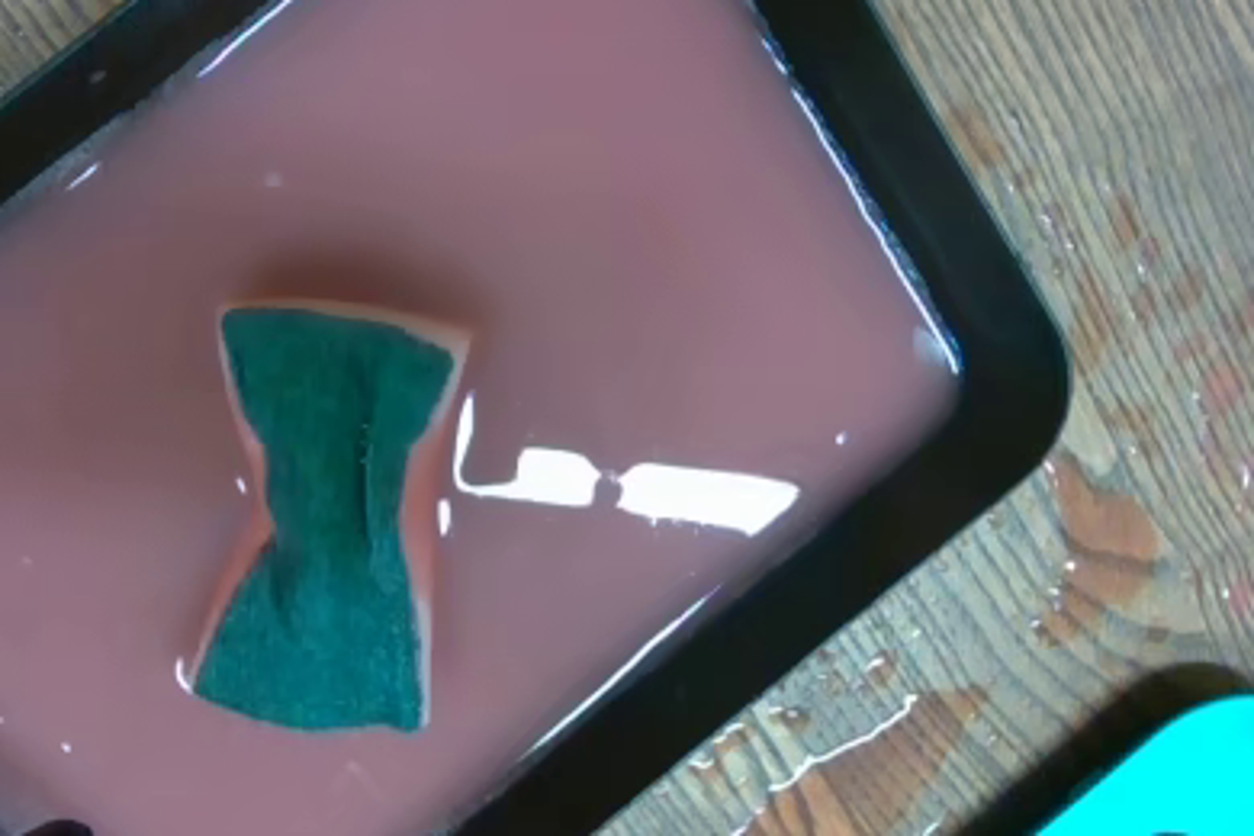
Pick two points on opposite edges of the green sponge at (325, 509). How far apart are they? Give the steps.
True size ≈ 8.9 cm
Endpoints: (308, 729), (341, 315)
Size in the image = sqrt((341 - 308)^2 + (729 - 315)^2) = 415 px
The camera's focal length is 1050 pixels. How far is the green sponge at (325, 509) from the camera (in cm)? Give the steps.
Distance = focal length * true size / size in the image = 1050 * 8.9 / 415 = 22.5 cm
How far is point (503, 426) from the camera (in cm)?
24.7
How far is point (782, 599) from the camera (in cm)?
25.8
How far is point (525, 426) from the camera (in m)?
0.248
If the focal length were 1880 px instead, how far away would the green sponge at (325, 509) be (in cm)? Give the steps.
Distance = focal length * true size / size in the image = 1880 * 8.9 / 415 = 40.3 cm
